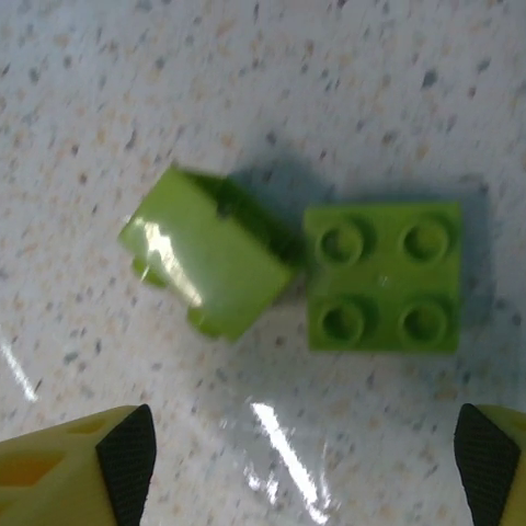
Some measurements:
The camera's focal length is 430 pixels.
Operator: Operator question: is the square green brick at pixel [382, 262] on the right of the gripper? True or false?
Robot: true
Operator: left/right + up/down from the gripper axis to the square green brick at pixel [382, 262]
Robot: right by 2 cm, up by 3 cm
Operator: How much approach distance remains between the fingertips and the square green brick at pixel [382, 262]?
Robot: 1 cm
